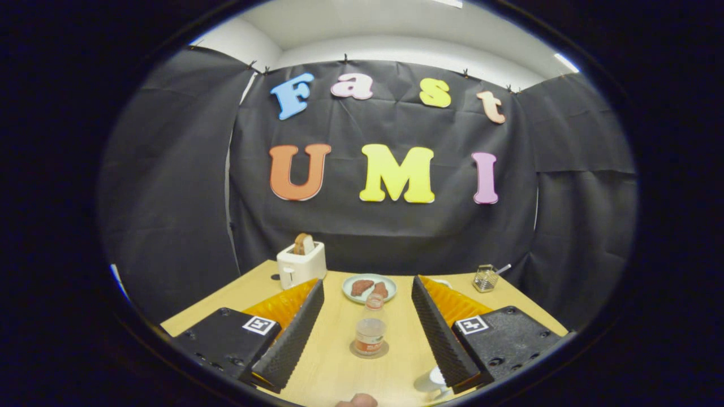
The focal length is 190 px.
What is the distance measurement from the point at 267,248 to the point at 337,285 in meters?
0.471

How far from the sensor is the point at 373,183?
804 mm

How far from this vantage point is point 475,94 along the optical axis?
76.0 centimetres

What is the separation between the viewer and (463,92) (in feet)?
2.526

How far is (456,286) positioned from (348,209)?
0.595 metres

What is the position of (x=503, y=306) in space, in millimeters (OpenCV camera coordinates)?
(490, 394, 437)

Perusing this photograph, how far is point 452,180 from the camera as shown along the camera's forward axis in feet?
2.608

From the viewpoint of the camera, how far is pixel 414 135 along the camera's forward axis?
2.631ft

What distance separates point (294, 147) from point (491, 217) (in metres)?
1.066

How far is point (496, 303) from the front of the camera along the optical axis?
467mm

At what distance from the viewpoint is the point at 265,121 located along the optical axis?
0.794m

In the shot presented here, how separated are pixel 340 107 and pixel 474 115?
0.730m

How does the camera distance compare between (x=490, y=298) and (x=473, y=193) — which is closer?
(x=490, y=298)

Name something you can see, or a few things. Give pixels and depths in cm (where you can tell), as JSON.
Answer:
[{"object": "wooden table", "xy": [334, 368]}, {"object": "round coaster", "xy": [368, 353]}, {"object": "white toaster", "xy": [301, 264], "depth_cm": 52.7}, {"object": "white cup", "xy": [429, 379]}, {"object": "pale plate", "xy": [370, 287], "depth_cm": 59.4}, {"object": "small metal-and-glass holder", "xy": [485, 277]}]

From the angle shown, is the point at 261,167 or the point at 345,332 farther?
the point at 261,167

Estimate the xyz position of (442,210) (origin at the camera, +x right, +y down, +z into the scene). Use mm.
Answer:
(346, -4, 798)

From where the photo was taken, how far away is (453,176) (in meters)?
0.796
